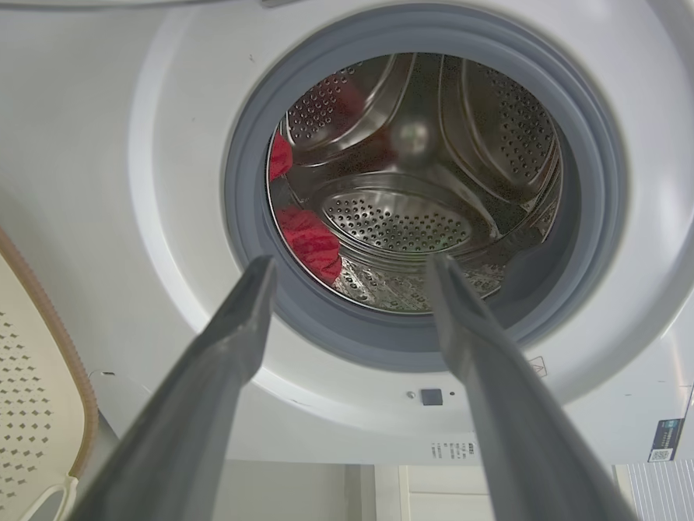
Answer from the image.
The spot at <23, 495> lies at roughly 360 mm from the camera.
From the look of it, the spot at <561, 365> is 385 mm from the camera.
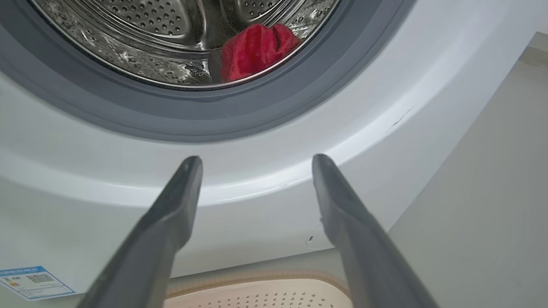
The spot at <539, 110> lies at roughly 938 mm from the camera.
From the look of it, the spot at <353, 44> is 250 mm from the camera.
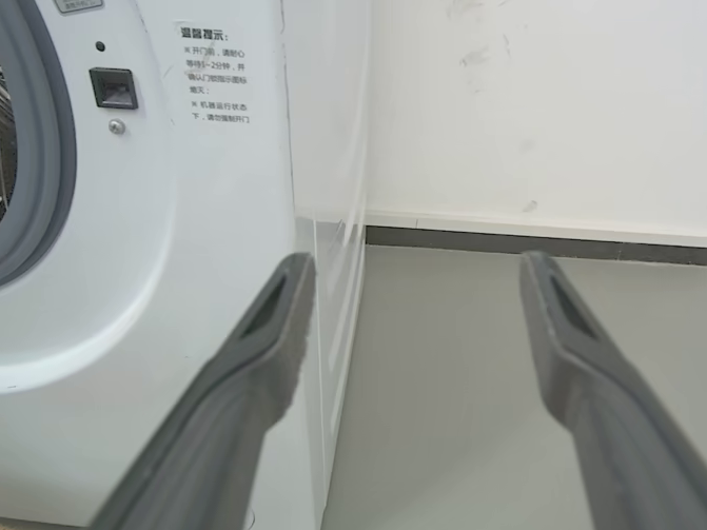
The spot at <358, 365> lies at roughly 785 mm from the camera.
From the look of it, the spot at <169, 25> is 257 mm from the camera.
